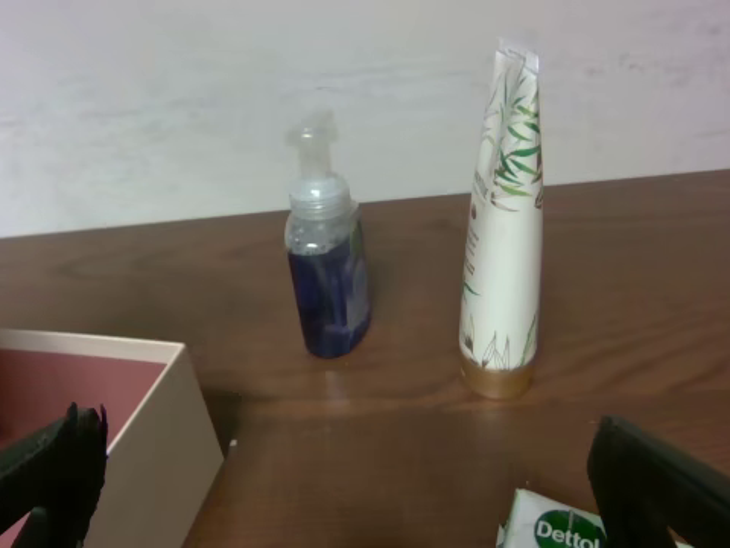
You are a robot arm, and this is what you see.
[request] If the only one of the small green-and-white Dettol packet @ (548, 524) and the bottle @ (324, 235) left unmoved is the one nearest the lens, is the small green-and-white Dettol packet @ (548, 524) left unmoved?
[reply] Yes
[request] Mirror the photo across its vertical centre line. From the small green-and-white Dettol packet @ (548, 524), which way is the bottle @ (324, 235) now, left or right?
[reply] Right
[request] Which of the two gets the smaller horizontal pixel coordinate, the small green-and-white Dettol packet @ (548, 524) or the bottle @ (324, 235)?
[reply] The bottle
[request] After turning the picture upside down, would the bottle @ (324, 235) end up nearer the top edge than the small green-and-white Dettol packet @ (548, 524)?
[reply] No
